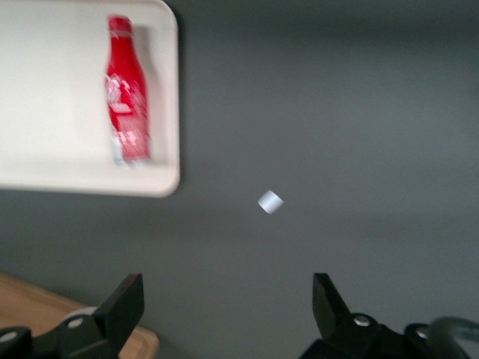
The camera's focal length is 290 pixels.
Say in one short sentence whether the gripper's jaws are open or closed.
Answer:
The gripper's jaws are wide open.
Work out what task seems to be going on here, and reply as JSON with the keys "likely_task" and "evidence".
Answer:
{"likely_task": "picking up the small white piece, perhaps to put it in the tray", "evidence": "the open gripper is over the surface where the white piece lies, and a tray is nearby"}
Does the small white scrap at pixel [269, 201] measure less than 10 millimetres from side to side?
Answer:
No.
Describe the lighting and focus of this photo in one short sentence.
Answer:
The light is rather dim and the image is slightly soft, with the tray at the top left looking brighter than the dark surface.
